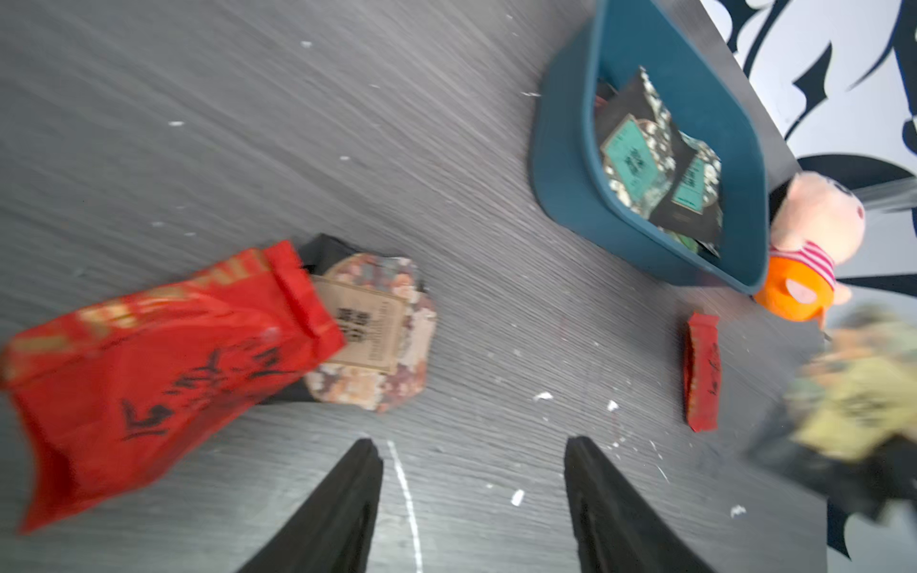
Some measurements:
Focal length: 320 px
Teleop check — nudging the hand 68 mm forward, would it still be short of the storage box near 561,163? Yes
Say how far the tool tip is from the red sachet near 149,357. Approximately 11.0 cm
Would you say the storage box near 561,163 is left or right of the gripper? Right
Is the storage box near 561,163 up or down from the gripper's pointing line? Up
